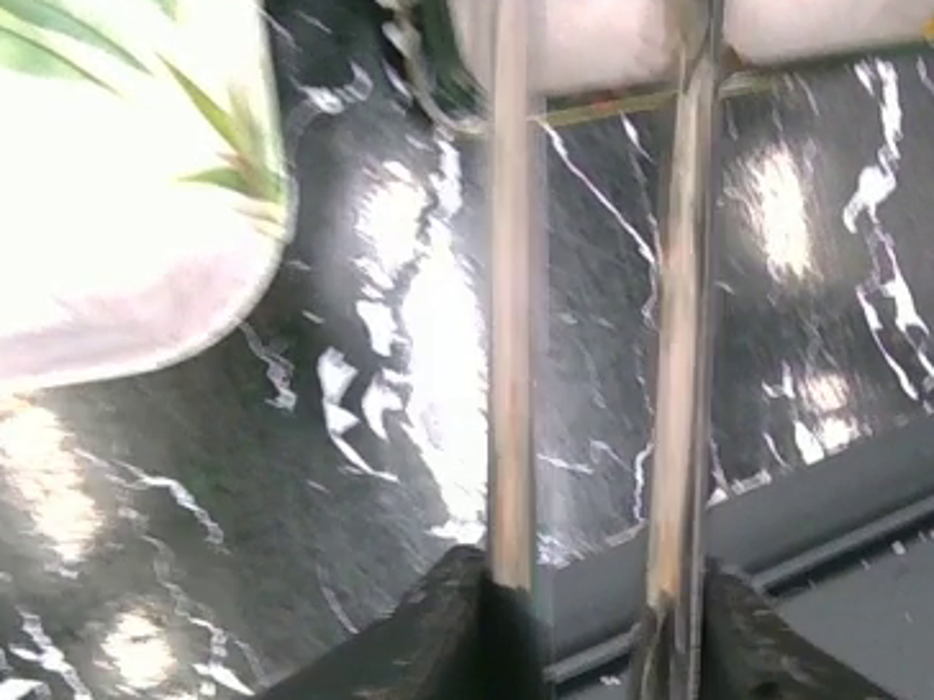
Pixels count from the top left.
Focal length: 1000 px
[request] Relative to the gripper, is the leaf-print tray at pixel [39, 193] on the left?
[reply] yes
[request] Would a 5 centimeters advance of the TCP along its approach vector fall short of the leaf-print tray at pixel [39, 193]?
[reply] yes
